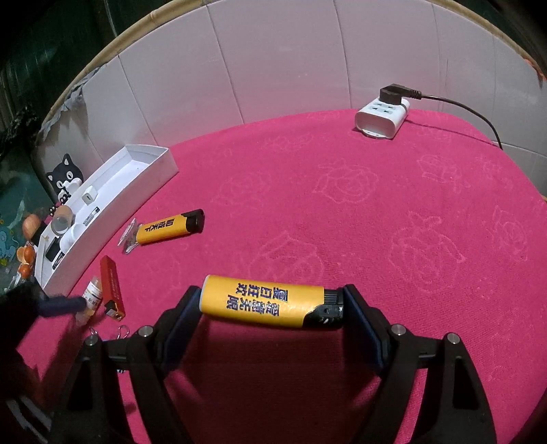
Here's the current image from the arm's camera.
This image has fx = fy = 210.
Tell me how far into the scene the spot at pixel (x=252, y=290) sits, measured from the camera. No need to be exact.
Somewhere near 11 cm.
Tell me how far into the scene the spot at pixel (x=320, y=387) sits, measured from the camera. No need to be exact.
Somewhere near 8 cm.
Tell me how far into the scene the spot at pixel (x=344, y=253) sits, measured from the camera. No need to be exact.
Somewhere near 13 cm.
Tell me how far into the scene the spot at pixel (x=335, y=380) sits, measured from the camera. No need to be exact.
Somewhere near 8 cm.
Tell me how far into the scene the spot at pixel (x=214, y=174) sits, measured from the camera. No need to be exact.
Somewhere near 24 cm.
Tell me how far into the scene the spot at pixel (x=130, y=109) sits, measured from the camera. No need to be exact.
Somewhere near 30 cm.
